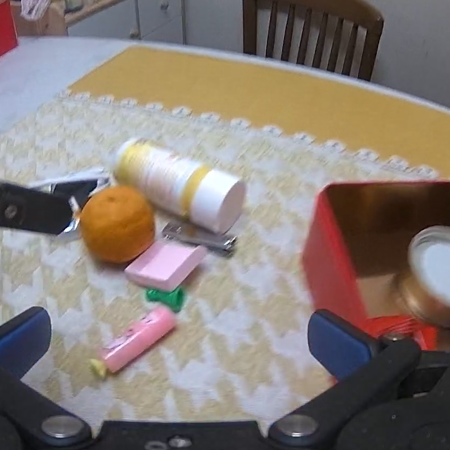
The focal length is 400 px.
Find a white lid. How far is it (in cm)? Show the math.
Pixel: (220, 195)
Opposite edges: (206, 228), (231, 175)
Size in the image = sqrt((231 - 206)^2 + (228 - 175)^2) = 59 px
Real size: about 4.2 cm
Depth = focal length * real size / size in the image = 400 * 4.2 / 59 = 28.5 cm
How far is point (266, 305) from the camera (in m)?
0.257
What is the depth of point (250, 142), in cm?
39.3
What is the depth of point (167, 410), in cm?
20.8
